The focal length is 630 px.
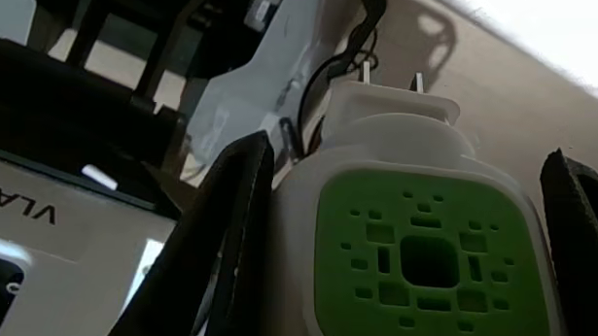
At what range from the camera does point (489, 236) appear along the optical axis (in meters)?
0.09

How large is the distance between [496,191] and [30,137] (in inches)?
12.86

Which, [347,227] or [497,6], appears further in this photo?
[497,6]

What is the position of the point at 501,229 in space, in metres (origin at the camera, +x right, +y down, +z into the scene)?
(0.030, 0.009, 0.092)

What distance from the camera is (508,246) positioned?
91 mm

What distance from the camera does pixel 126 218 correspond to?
0.35 m

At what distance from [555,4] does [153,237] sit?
0.23 m

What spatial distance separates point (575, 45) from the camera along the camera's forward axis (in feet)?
0.88

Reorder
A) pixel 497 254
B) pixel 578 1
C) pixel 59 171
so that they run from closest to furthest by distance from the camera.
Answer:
pixel 497 254
pixel 578 1
pixel 59 171

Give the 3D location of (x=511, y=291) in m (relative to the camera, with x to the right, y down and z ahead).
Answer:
(0.030, 0.018, 0.086)

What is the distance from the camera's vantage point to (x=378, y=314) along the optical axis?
0.08m

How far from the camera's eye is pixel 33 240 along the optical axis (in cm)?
31.9

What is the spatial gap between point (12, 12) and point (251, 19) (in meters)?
0.32

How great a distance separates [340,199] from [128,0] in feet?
2.53

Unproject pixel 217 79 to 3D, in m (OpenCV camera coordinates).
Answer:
(-0.115, -0.127, 0.929)

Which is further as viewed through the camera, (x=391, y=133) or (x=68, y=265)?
(x=68, y=265)

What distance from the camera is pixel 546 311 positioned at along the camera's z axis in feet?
0.28

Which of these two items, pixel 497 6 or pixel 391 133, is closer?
pixel 391 133

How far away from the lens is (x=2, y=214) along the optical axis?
1.065ft

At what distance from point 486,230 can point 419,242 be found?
0.01 meters

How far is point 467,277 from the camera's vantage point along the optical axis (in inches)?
3.39

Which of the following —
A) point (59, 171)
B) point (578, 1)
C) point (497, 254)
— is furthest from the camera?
point (59, 171)
